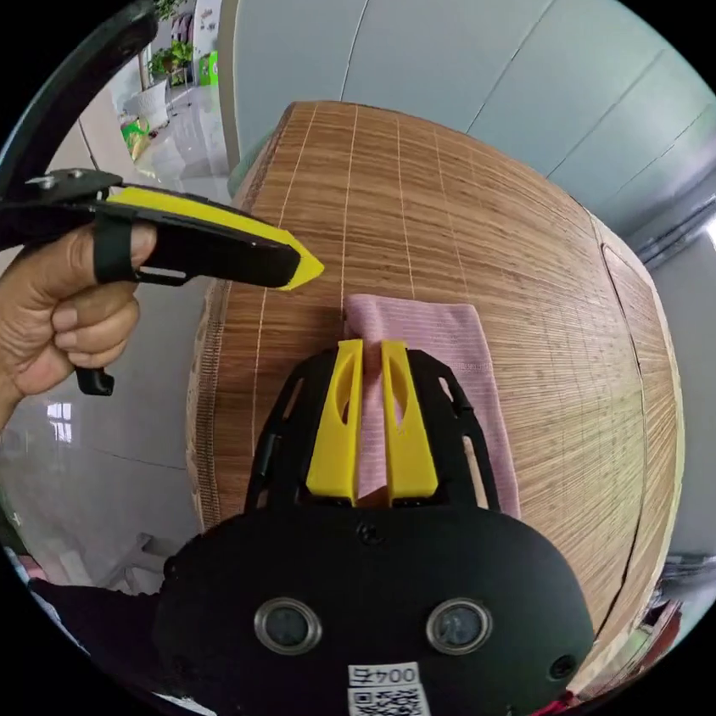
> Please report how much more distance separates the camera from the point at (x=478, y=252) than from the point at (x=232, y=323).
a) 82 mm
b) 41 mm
a) 82 mm
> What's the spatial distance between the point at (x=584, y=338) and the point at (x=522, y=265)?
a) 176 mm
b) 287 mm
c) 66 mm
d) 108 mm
a) 176 mm
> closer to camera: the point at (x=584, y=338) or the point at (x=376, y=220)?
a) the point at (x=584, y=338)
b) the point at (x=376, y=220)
b) the point at (x=376, y=220)
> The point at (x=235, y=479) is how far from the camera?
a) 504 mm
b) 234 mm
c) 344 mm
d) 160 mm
d) 160 mm
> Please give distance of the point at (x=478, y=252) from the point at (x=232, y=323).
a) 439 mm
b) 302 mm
b) 302 mm
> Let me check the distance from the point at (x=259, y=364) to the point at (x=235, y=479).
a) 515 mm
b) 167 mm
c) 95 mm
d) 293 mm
c) 95 mm
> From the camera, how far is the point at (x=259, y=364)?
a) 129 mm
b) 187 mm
b) 187 mm
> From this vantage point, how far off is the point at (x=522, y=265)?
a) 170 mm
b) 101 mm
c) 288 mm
c) 288 mm
